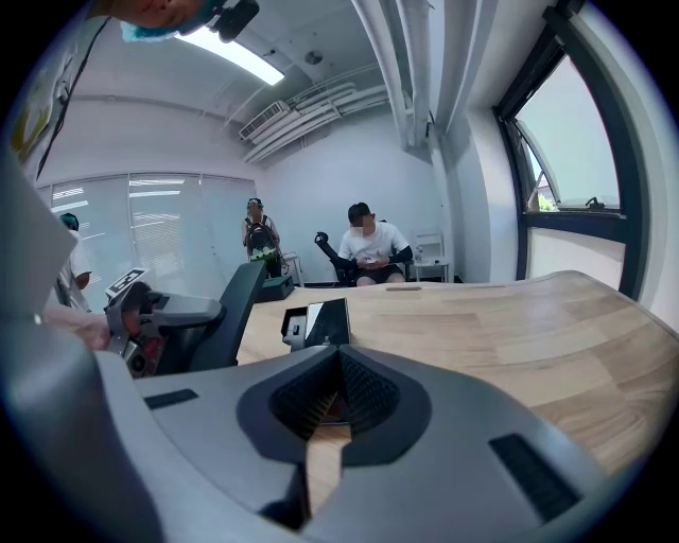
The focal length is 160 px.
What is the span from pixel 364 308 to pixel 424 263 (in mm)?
1615

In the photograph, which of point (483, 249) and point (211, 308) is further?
point (483, 249)

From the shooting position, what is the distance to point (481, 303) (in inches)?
12.21

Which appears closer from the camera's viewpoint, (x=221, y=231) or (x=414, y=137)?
(x=414, y=137)

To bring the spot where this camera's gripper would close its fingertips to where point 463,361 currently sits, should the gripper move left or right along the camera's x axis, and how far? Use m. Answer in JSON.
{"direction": "right", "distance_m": 0.197}

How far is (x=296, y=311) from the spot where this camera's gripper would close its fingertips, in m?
0.193

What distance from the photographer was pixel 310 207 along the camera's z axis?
267.1cm

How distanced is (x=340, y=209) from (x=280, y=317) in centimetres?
228.7

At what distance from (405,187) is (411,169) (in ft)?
0.876

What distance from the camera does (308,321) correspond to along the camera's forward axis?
0.817 ft

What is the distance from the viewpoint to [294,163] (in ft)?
8.503

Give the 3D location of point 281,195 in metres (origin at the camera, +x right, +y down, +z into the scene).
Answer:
(-1.108, -1.401, 2.850)

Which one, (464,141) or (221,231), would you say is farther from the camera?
(221,231)

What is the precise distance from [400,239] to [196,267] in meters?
2.707

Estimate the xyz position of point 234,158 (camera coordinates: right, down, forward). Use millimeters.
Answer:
(-1929, -2035, 2324)

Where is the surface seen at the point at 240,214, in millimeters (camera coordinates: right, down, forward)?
(-1804, -977, 2586)

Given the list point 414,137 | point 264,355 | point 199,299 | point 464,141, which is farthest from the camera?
point 414,137

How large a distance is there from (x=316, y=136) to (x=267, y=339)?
3137 millimetres

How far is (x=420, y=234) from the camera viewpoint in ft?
6.694

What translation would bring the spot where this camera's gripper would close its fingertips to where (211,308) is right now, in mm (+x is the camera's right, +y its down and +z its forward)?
(-124, -12, 30)

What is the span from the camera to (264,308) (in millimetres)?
562

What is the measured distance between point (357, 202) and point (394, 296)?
7.103 ft

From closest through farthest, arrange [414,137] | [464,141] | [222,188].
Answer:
[464,141] < [414,137] < [222,188]

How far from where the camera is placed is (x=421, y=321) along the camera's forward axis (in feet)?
1.036

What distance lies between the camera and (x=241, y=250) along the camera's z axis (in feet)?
8.615

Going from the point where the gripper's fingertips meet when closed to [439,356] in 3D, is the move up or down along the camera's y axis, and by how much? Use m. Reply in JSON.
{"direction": "down", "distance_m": 0.089}

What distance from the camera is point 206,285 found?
205.2 cm
